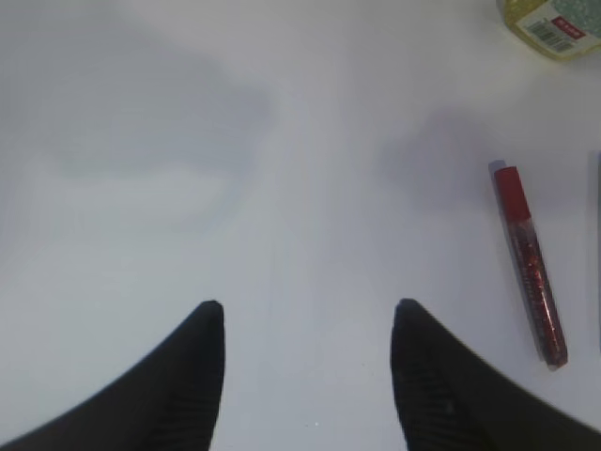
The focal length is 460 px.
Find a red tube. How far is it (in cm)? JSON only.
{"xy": [520, 229], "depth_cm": 28.0}
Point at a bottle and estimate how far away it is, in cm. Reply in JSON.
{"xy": [562, 28], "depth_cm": 25.6}
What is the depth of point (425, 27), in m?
0.28
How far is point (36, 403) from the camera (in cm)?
26.7
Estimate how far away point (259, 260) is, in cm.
27.7
